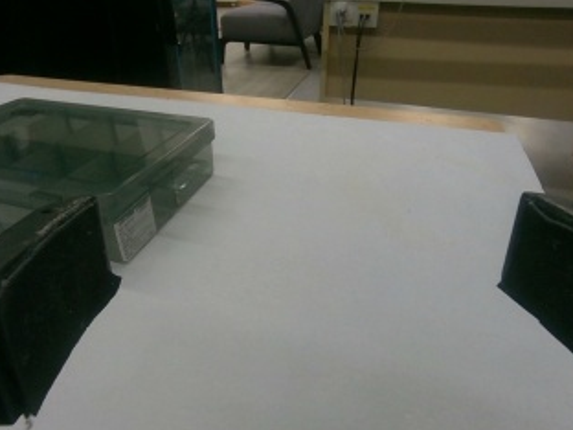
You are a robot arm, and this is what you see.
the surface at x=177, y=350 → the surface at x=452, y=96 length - 1507 mm
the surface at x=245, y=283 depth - 230 mm
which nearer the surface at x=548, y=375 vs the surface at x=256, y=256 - the surface at x=548, y=375
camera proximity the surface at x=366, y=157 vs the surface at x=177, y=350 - the surface at x=177, y=350
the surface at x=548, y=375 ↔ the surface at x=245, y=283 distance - 152 mm
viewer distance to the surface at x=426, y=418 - 163 mm
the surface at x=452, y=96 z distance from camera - 1455 mm
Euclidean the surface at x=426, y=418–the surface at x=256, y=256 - 130 mm
